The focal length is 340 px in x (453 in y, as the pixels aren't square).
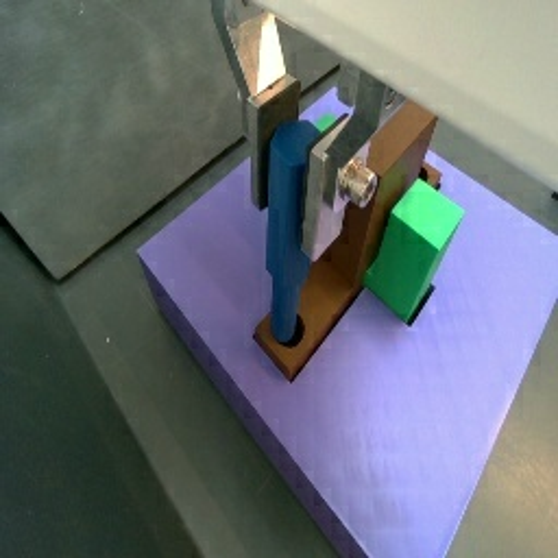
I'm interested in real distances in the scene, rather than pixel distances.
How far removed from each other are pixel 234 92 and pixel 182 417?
26.6 cm

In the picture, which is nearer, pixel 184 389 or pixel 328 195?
pixel 328 195

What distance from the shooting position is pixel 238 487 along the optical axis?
0.22 metres

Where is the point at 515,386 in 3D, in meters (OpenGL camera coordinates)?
(0.144, -0.047, -0.200)

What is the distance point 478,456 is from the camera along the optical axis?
0.18m

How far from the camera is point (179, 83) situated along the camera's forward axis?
343 mm

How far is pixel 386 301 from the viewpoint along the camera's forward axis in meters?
0.22

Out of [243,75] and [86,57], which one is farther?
[86,57]

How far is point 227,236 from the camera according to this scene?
0.828 ft

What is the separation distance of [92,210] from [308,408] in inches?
9.39

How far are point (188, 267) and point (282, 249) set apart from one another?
0.11 metres

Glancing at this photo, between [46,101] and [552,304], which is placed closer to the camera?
[552,304]

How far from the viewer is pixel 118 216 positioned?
0.32 m

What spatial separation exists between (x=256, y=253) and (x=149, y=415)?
117mm

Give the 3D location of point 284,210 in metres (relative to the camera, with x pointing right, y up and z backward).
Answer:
(0.005, 0.022, -0.140)

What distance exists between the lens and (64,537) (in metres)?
0.13

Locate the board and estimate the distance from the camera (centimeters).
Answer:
[393, 402], 19.6 centimeters

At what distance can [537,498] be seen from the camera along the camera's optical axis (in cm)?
22.2
